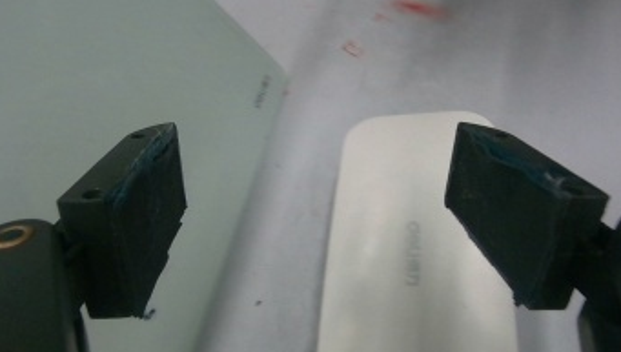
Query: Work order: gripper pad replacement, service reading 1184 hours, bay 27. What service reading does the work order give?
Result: The service reading is 1184 hours.
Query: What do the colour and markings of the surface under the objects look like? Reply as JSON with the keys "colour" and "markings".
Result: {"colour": "pale grey", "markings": "red marks"}
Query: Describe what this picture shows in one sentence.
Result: Two dark gripper fingers reach over a pale surface, where a white flat object with rounded corners lies near a large pale grey-green panel.
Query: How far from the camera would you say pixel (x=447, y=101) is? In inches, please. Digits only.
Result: 7.8
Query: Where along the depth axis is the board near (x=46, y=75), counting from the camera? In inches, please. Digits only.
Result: 5.3
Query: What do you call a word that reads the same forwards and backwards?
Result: A palindrome
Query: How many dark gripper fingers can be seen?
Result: Two fingers
